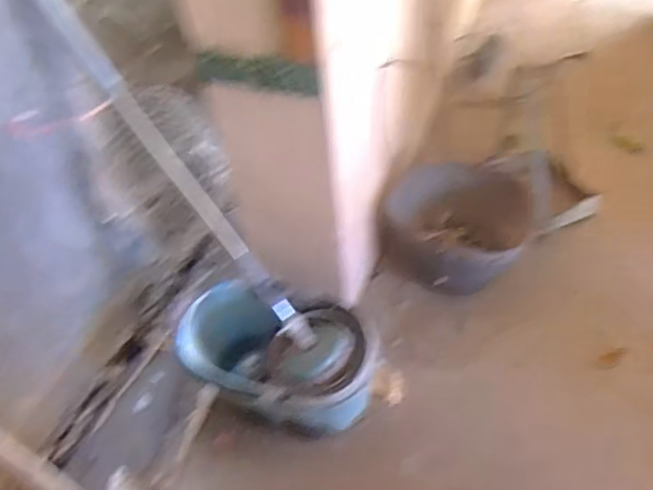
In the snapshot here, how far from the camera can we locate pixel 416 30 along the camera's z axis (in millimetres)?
1391

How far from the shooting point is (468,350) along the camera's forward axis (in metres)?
1.396

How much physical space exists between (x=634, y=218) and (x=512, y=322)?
424 millimetres

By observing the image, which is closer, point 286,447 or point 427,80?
point 286,447

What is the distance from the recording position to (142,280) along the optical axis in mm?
1541

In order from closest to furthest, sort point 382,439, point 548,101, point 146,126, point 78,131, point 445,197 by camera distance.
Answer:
point 146,126
point 78,131
point 382,439
point 445,197
point 548,101

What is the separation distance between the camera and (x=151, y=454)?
1428 millimetres

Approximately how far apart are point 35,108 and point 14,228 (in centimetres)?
22.4

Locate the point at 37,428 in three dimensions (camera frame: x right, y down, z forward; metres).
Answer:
(-0.622, 0.394, 1.313)

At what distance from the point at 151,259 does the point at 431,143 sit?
2.662 feet

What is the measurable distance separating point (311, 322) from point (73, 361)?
0.567m

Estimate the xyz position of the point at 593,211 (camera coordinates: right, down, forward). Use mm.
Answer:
(681, -85, 1558)

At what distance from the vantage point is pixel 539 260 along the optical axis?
1519 mm

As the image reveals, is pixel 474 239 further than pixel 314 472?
Yes

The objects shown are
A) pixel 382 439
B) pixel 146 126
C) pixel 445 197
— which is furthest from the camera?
pixel 445 197

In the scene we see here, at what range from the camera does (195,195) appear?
113.6 cm

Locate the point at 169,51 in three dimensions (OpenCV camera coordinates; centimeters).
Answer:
(-34.5, -42.5, 134.0)

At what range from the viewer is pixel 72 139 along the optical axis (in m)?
1.204

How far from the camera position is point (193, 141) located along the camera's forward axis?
1.268 m

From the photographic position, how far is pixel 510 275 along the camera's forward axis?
150.4 cm

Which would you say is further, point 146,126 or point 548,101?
point 548,101

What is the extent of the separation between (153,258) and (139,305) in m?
0.126

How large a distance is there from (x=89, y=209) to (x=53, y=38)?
363 mm
